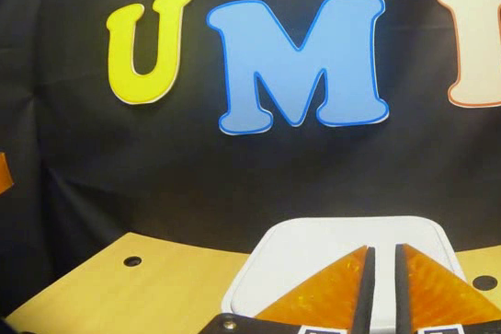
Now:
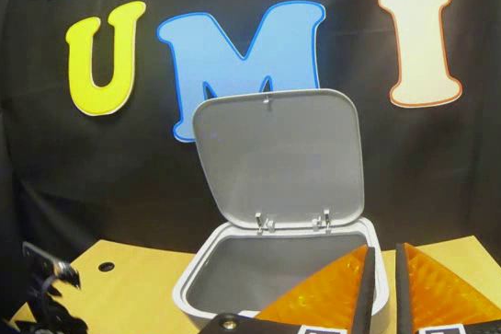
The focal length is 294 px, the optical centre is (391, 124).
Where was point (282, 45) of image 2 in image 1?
[339, 37]
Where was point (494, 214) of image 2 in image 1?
out of view
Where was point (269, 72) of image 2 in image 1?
[325, 64]
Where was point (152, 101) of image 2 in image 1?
[197, 91]
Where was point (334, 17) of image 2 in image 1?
[393, 10]
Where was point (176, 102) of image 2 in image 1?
[223, 93]
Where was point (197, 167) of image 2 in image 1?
[242, 162]
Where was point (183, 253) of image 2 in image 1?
[217, 250]
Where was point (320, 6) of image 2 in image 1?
out of view
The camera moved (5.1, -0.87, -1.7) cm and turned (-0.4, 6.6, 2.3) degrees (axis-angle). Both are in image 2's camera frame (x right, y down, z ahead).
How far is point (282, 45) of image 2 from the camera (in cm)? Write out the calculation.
In image 1: (339, 37)
Lens distortion: too large to triangulate
Depth: about 54.8 cm
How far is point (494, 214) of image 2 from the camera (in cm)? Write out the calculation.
In image 1: out of view, so can't triangulate
Depth: about 73.6 cm
